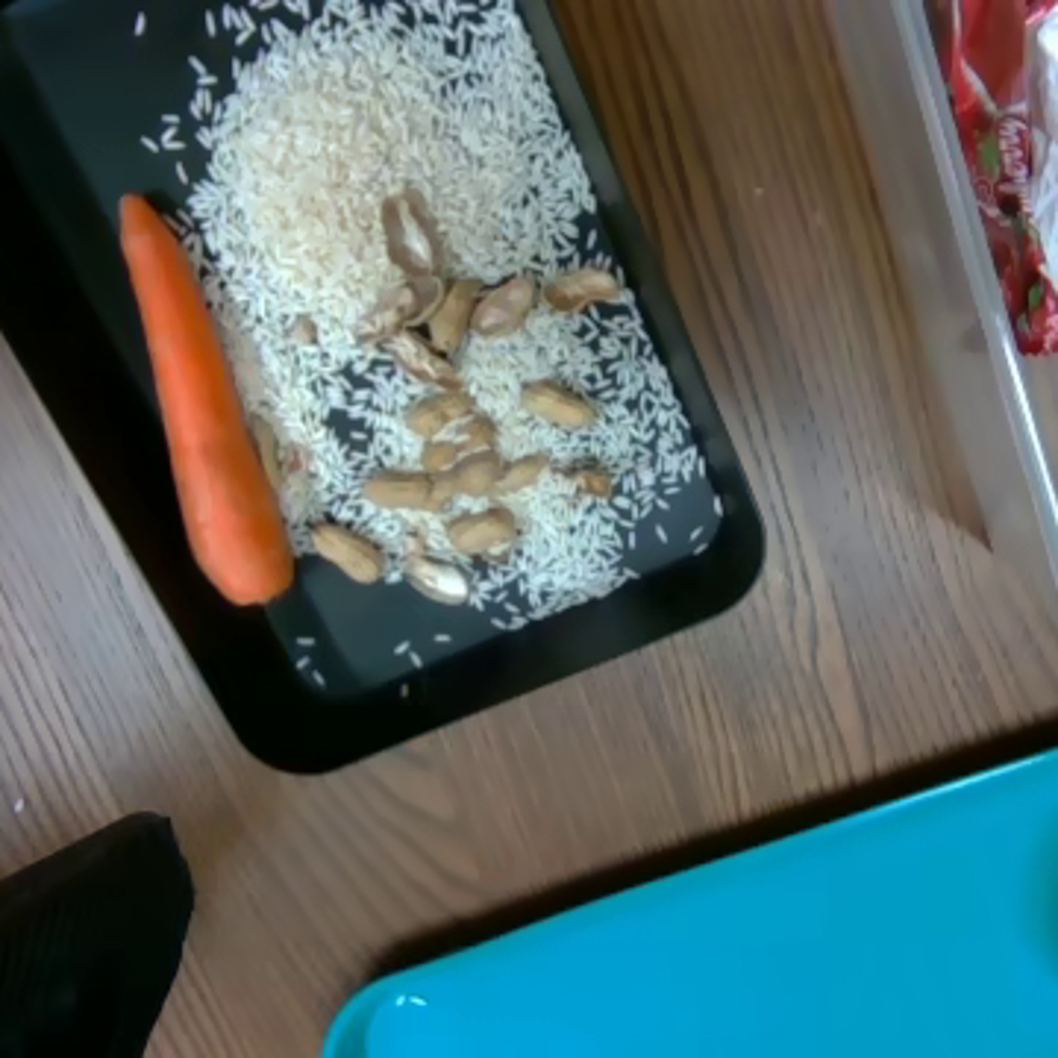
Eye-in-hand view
Horizontally in the camera view, the space between the carrot and the red wrapper lies on which side of the red wrapper, left or right?
left
Sliding the camera sideways to centre the carrot, which way should it move, left or right?
left
Turn the image a quarter turn counterclockwise. Which of the rice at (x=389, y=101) or the carrot would then be further right?
the carrot
Shove the red wrapper toward the rice: does it go right or left in this picture?
left
